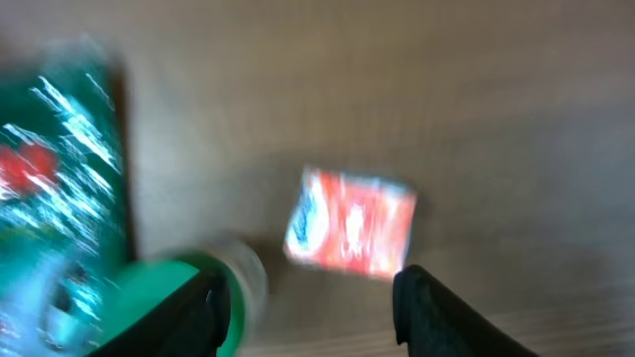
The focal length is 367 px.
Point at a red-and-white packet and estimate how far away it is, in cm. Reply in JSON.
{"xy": [351, 222], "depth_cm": 23.3}
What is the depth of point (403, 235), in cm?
23.3
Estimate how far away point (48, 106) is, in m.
0.27
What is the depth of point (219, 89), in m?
0.28
